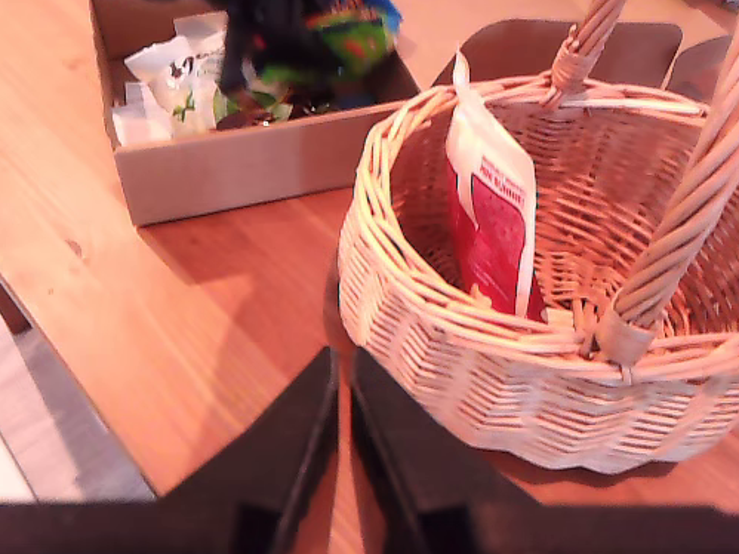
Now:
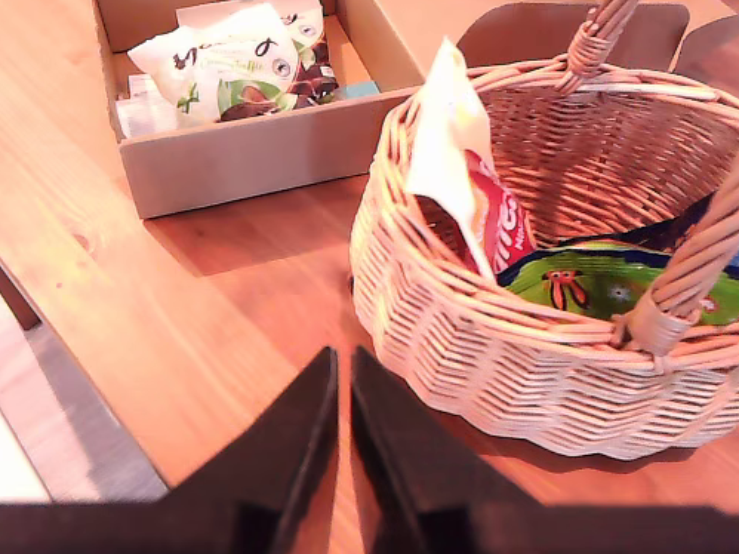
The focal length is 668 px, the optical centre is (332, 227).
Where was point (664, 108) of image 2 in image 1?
[649, 124]
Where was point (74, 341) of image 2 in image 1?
[65, 346]
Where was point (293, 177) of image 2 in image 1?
[287, 186]
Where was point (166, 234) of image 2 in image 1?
[159, 242]
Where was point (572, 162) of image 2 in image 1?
[562, 177]
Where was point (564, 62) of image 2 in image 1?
[549, 79]
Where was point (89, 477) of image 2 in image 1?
[76, 484]
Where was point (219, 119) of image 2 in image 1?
[215, 128]
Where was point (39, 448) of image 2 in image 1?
[26, 452]
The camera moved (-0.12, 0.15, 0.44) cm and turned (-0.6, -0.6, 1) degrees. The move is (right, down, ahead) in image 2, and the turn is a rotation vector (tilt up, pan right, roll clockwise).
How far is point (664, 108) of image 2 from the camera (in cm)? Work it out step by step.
Same point in image 1: (649, 124)
Lens distortion: small
With the camera's turn undone = (649, 124) rotated by (0.6, 0.6, -1) degrees = (656, 111)
Parallax in x = 656 - 664 = -8 px, too small to triangulate
Estimated depth ~ 35.5 cm
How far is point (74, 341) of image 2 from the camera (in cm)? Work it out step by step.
Same point in image 1: (65, 346)
Lens distortion: small
With the camera's turn undone = (65, 346) rotated by (0.6, 0.6, -1) degrees = (76, 343)
Parallax in x = 76 - 74 = 2 px, too small to triangulate
Estimated depth ~ 38.2 cm
